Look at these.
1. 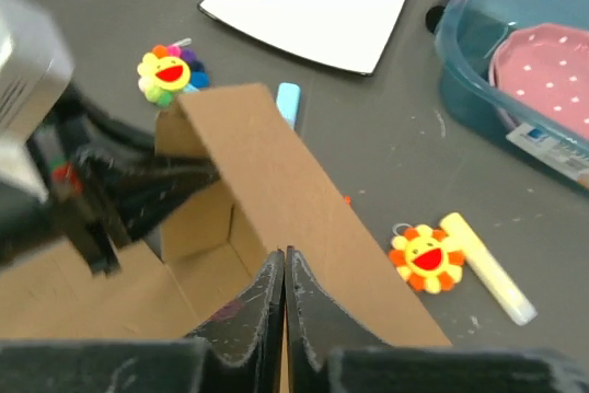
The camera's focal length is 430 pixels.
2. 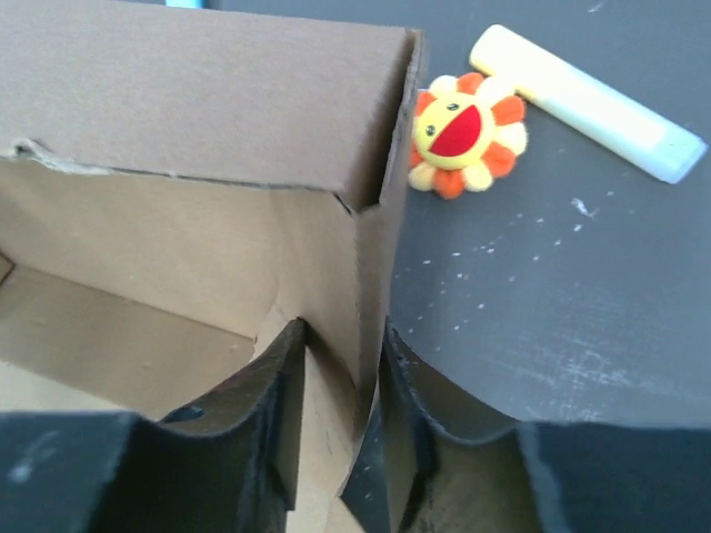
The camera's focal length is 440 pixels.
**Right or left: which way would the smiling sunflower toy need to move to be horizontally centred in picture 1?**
Left

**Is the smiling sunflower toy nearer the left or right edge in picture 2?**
Right

